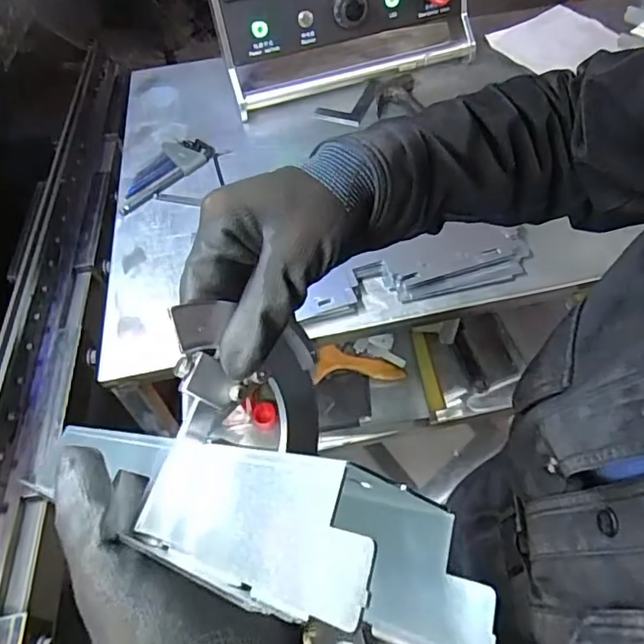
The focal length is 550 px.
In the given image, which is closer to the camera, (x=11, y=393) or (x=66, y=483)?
(x=66, y=483)

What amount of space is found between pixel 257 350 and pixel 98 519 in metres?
0.097

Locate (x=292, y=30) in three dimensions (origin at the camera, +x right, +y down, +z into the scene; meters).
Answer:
(-0.048, -0.466, 0.800)

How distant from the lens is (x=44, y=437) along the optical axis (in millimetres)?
638

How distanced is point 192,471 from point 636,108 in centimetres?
35.1

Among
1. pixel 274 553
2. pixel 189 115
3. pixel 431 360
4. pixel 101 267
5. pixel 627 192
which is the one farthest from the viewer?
pixel 431 360

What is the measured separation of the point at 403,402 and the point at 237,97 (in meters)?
0.583

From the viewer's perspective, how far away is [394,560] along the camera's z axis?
0.798 feet

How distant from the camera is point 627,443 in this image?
0.866 feet

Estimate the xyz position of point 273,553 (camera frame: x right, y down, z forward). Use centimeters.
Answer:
(-1.6, 7.6, 20.7)

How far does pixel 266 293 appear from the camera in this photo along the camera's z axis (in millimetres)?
274

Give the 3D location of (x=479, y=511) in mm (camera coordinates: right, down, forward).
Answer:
(138, 158, 519)

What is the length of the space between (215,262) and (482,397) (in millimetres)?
767

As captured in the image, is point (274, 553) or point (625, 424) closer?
point (274, 553)

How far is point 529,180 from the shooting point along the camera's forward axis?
386mm

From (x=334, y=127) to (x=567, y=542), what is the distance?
694 millimetres

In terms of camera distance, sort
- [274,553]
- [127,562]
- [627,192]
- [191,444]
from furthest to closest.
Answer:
[627,192]
[191,444]
[127,562]
[274,553]

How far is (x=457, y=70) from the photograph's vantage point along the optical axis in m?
0.911

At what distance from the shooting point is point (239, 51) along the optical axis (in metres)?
0.822

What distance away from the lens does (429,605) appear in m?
0.225

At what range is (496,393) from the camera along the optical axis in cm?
95.8

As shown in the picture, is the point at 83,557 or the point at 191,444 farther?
the point at 191,444

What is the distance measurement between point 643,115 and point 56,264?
28.44 inches
